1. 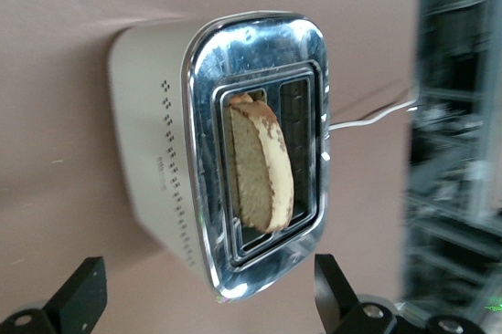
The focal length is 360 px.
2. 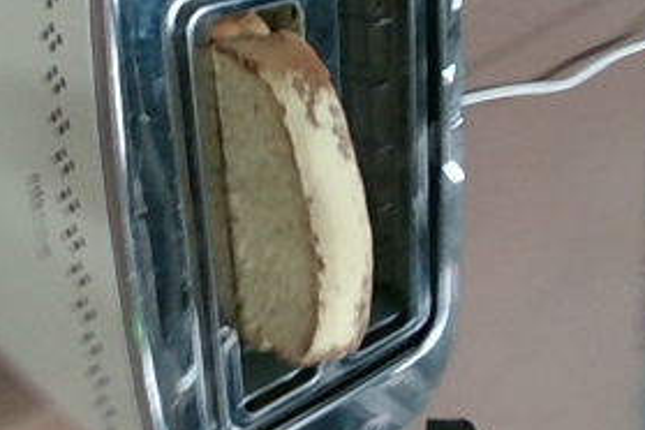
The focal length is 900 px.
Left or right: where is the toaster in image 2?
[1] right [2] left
[2] left
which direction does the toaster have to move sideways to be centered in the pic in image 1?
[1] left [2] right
[2] right
